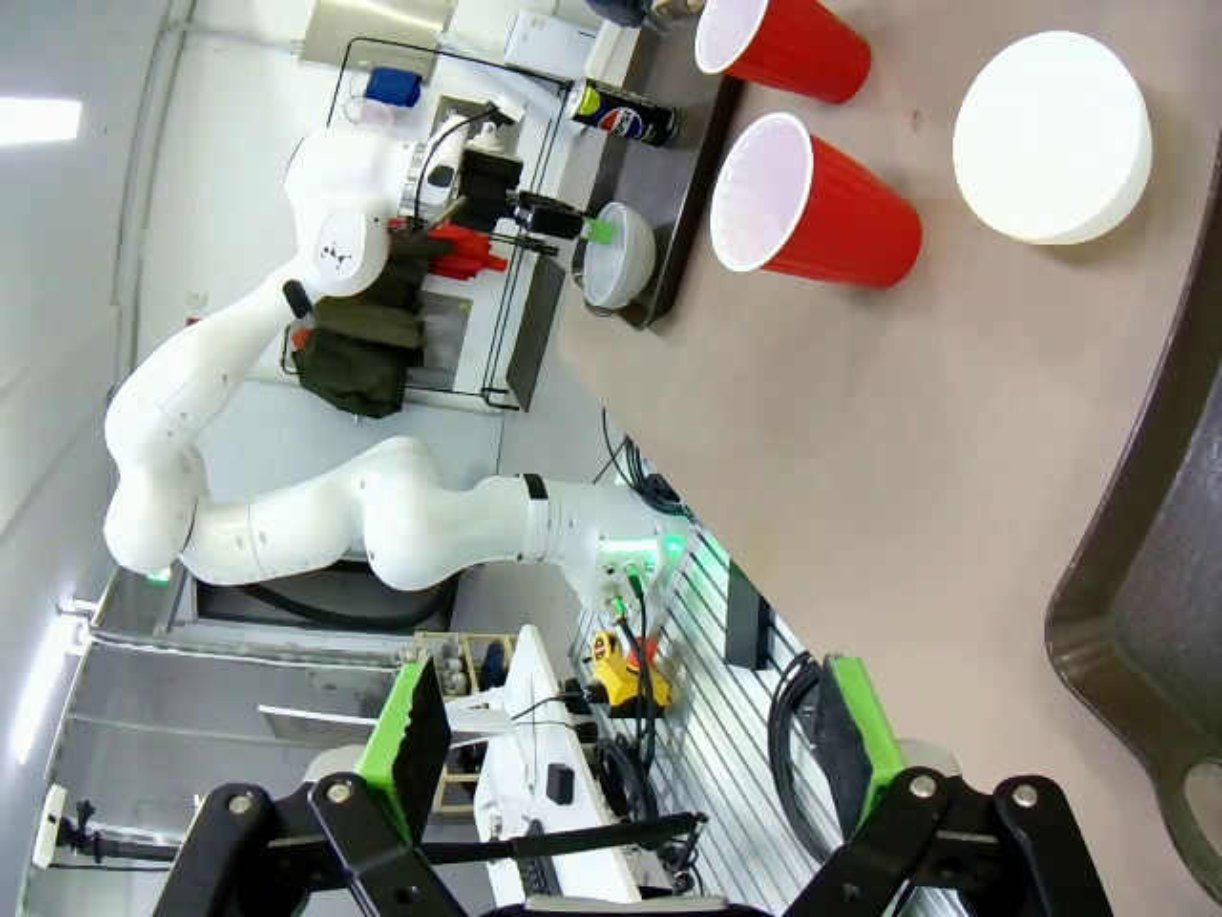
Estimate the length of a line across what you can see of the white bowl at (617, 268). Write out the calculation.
Physical span ≈ 10.4 cm
Edge pixels: (604, 307), (635, 212)
Apparent span = √((635 - 604)² + (307 - 212)²) = 100 px
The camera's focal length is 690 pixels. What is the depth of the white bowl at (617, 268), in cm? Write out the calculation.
Depth = focal length × physical span / apparent span = 690 × 10.4 / 100 = 71.8 cm
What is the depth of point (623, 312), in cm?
74.3
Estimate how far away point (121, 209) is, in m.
2.891
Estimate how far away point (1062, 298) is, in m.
0.294
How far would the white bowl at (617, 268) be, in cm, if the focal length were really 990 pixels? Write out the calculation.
Depth = focal length × physical span / apparent span = 990 × 10.4 / 100 = 103.0 cm
